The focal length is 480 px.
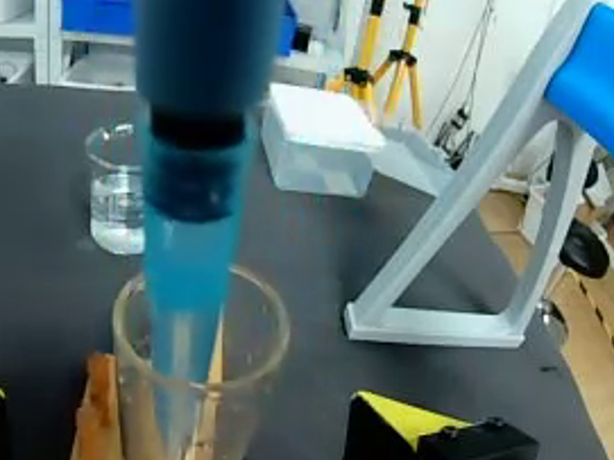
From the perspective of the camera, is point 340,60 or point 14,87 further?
point 340,60

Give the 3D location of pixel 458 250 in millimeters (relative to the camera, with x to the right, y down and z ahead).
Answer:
(158, 20, 476)

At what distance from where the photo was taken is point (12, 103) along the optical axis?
50.3 cm

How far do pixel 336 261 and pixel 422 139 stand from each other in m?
0.27

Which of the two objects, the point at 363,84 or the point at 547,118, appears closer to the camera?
the point at 547,118

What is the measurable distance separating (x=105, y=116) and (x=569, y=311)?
2041 millimetres

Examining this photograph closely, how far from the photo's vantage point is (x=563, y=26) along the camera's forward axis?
22.6 cm

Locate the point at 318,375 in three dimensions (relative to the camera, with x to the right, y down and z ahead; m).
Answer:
(0.010, 0.095, 0.309)

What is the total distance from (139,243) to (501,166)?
26.3 cm

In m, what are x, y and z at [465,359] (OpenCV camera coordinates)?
(0.130, 0.099, 0.356)

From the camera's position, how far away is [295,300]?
1.180ft

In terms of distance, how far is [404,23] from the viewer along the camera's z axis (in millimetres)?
2166

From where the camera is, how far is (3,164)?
1.304 feet

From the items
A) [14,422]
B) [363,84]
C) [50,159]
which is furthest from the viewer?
[363,84]

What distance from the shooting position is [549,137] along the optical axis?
264.0 cm

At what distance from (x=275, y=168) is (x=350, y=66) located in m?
1.47

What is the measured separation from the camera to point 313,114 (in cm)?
49.2

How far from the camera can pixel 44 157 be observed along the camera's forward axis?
0.42 meters

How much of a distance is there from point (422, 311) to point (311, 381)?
0.370 feet

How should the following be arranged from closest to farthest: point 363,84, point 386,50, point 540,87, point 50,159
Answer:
point 540,87, point 50,159, point 363,84, point 386,50

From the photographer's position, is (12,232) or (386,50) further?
(386,50)

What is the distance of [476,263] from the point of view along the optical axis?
466 millimetres

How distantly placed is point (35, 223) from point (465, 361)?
1.200ft
